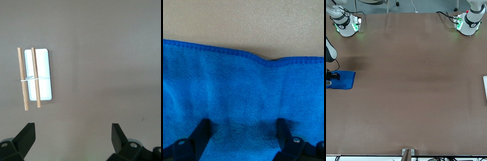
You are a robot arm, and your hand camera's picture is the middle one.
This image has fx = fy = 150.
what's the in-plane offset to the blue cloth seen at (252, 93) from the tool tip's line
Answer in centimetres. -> Right by 1.0 cm / up by 4.1 cm
